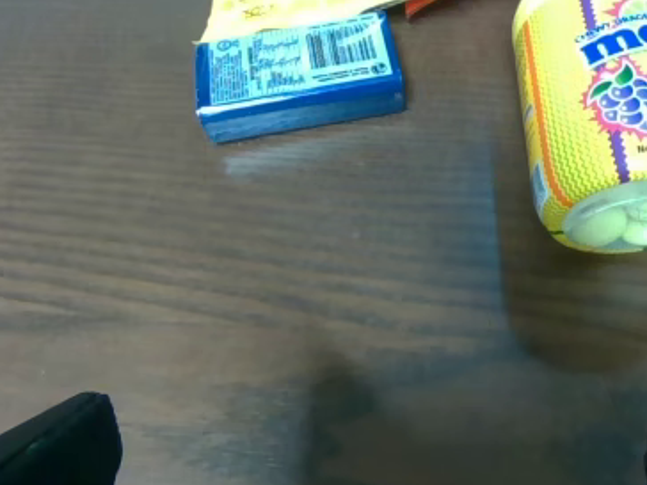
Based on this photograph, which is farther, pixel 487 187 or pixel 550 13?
pixel 487 187

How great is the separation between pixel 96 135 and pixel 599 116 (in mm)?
194

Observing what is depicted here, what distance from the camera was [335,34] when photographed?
22.1 cm

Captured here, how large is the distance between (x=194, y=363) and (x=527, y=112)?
0.135 m

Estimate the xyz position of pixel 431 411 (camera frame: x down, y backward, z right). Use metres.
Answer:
(0.051, -0.175, 0.033)

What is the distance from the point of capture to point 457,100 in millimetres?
226

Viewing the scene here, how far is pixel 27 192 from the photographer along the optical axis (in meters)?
0.237

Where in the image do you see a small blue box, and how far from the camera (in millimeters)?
(299, 73), 215 millimeters

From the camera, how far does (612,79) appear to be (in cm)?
15.2

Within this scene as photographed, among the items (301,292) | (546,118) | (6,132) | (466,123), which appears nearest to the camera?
(546,118)

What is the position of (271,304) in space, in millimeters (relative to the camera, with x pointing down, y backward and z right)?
(21, -199, -17)

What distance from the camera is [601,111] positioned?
150mm

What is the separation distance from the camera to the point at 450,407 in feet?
0.572

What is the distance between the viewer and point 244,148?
9.09 inches

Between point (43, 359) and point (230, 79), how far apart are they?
11.7 centimetres

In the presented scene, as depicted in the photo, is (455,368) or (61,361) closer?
(455,368)

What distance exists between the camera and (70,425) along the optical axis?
3.46 inches

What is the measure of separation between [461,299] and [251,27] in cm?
13.7
